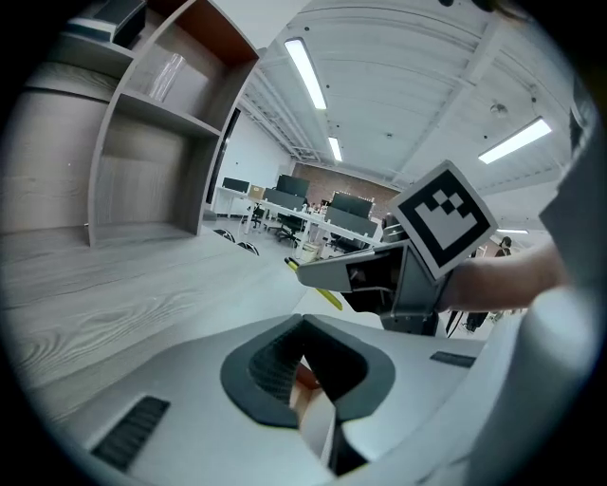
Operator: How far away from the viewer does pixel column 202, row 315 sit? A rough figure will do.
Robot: 14cm
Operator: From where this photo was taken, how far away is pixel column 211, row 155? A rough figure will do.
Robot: 29cm
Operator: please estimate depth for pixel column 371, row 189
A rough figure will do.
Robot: 427cm
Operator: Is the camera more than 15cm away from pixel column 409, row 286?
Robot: no
